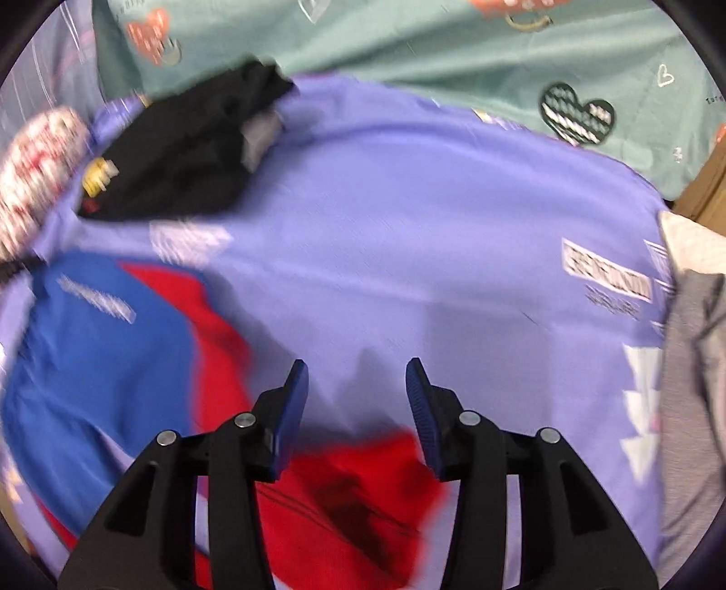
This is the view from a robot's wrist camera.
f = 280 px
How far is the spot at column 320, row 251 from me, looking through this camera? Around 0.234 meters.
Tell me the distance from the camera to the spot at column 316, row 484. Around 0.144 meters.
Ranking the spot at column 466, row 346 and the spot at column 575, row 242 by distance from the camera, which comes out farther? The spot at column 575, row 242.
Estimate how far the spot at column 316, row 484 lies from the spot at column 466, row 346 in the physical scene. Around 0.144 meters.
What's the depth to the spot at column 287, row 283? Around 0.222 meters.
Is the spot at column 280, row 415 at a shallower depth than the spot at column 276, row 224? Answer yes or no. Yes.
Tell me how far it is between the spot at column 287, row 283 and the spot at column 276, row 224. Around 0.065 meters.
